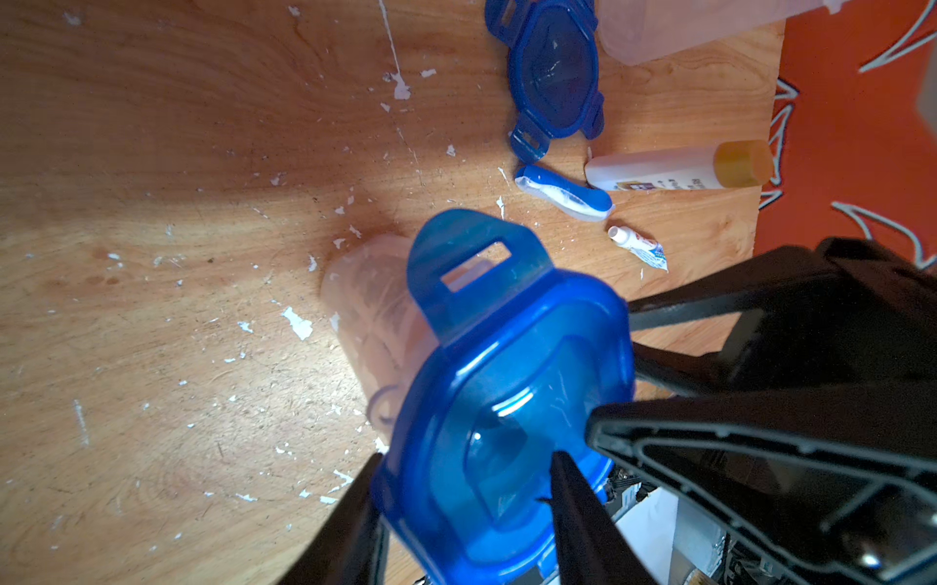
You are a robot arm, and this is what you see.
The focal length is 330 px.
Q1. What about the lid @ (548, 31), within 5 inches of the jaw tips? Return a boolean.
A1. false

